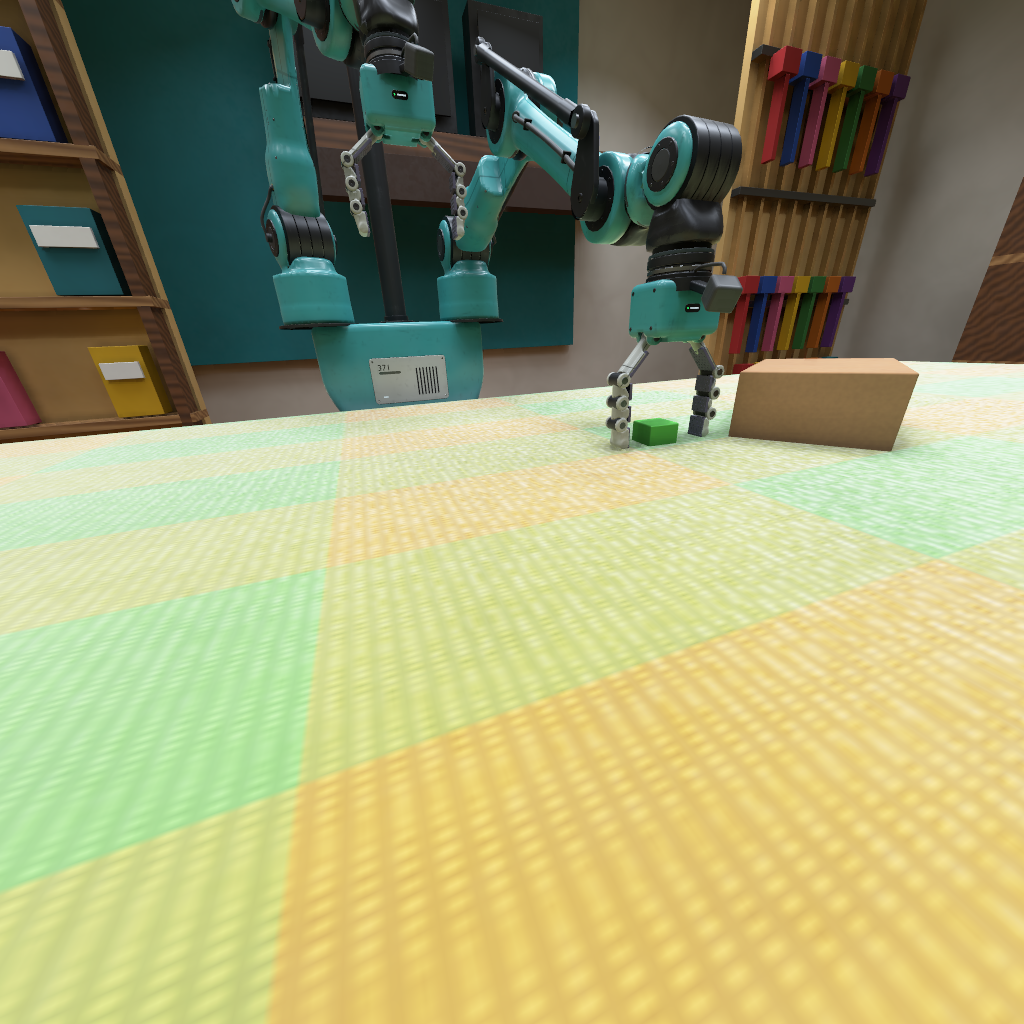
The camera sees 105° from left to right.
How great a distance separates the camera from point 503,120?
0.58 meters

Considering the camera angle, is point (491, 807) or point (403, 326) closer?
point (491, 807)

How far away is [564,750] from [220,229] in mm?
3231

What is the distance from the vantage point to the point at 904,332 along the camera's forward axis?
2637 millimetres

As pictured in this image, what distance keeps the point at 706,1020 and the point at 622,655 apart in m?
0.10

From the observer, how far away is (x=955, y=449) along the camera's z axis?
0.39 meters

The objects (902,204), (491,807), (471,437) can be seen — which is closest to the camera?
(491,807)

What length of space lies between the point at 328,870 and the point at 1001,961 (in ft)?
0.49

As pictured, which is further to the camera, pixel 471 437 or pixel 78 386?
pixel 78 386

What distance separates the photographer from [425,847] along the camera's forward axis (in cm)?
10.3

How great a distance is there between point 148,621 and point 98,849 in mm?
120

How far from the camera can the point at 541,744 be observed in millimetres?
127

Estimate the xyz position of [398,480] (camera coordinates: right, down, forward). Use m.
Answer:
(-0.111, -0.031, 0.380)

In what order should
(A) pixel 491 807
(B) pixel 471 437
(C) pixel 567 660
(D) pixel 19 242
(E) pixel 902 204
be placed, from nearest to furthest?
(A) pixel 491 807 < (C) pixel 567 660 < (B) pixel 471 437 < (D) pixel 19 242 < (E) pixel 902 204

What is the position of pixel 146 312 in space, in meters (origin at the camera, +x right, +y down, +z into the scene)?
(-1.687, -0.921, 1.792)

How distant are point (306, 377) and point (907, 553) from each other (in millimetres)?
3182

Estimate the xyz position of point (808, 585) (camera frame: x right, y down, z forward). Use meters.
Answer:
(0.152, 0.038, 0.199)

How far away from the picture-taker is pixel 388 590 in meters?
0.21

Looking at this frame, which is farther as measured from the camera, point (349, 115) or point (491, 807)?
point (349, 115)

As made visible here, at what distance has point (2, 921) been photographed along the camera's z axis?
9.3 centimetres

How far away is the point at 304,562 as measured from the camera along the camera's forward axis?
24.2 cm

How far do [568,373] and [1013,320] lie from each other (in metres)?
2.46

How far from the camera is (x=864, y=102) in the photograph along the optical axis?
2.21 metres
